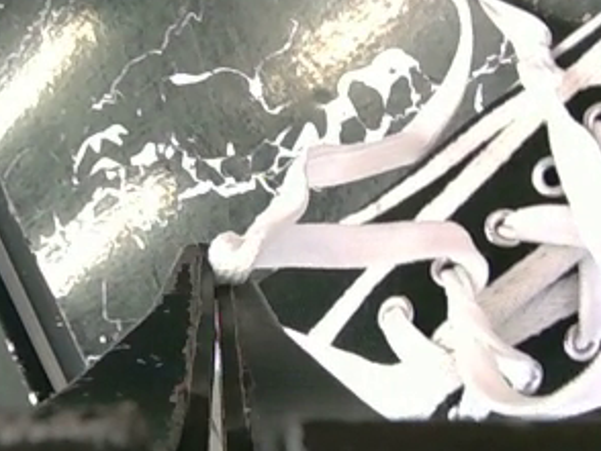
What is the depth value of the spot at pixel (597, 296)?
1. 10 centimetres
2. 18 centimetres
2
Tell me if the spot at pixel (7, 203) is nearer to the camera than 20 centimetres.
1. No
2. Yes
1
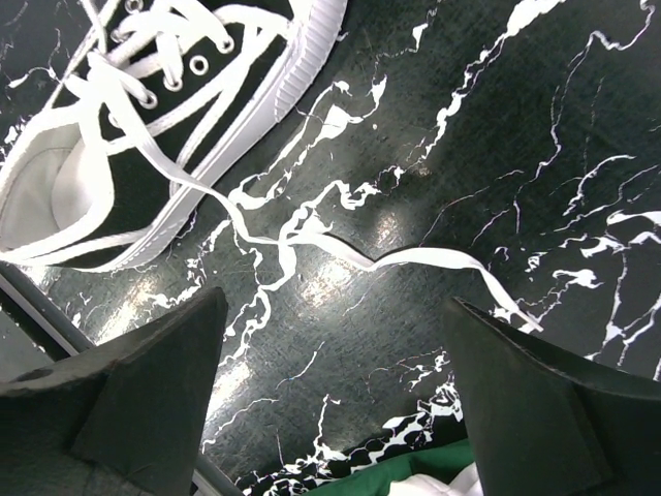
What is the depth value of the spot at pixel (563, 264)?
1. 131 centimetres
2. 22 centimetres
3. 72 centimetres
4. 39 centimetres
2
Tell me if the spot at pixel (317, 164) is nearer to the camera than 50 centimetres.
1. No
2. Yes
2
